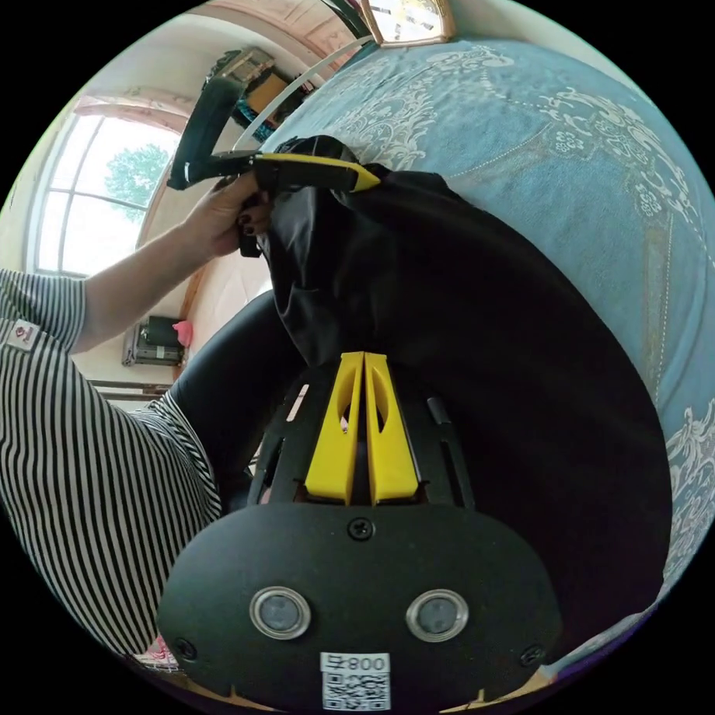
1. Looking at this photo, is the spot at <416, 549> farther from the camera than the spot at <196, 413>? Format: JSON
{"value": false}
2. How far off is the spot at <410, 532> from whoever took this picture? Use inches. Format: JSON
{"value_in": 1.7}
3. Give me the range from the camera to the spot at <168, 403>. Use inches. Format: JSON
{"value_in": 14.1}
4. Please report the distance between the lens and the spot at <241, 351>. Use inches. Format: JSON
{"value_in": 14.1}
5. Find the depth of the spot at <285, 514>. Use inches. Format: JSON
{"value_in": 1.8}
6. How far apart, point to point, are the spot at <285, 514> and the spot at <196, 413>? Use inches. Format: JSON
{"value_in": 17.4}
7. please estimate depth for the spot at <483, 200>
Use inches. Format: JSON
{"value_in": 7.7}
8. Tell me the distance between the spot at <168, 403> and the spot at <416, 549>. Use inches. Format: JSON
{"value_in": 20.9}
